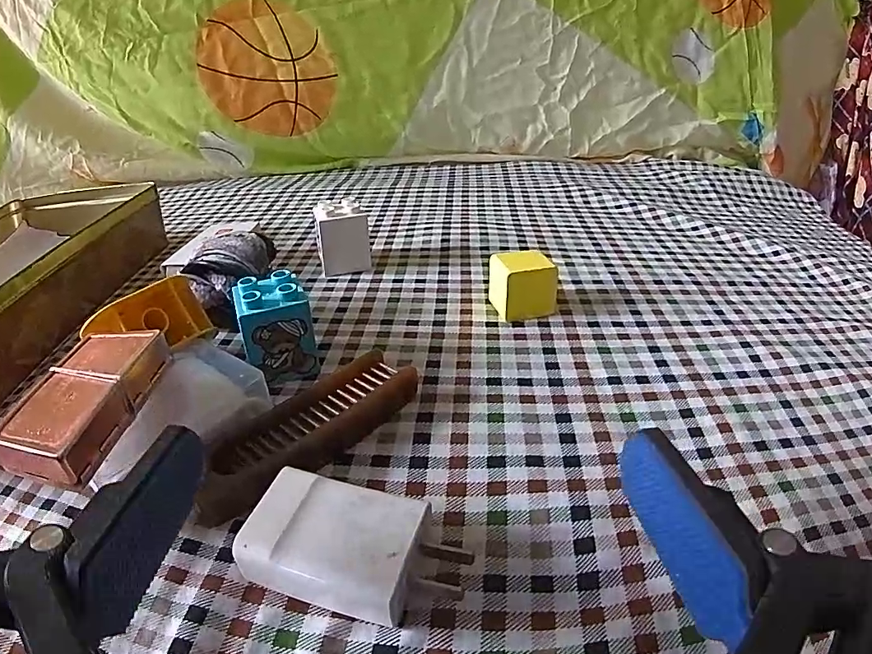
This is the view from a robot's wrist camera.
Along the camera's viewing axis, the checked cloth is 226 mm out.
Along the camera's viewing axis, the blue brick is 207 mm out.
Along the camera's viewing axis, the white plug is 120 mm out.
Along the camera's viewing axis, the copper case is 134 mm out.
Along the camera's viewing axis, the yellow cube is 250 mm out.
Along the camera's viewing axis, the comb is 176 mm out.
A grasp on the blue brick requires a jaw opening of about 32 mm.
